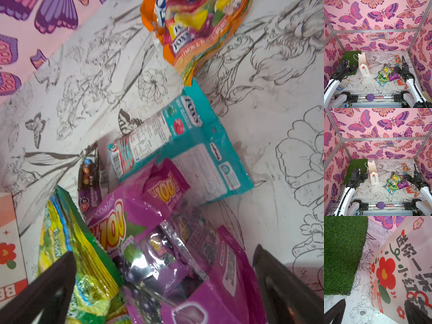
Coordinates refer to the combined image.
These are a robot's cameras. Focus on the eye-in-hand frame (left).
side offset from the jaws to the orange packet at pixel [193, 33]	right 3.1 centimetres
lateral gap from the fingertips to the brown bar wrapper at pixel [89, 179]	left 11.7 centimetres
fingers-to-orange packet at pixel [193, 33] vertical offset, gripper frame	up 11.4 centimetres
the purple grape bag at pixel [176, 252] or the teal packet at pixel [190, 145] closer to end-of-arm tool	the purple grape bag
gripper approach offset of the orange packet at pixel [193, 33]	18.8 centimetres
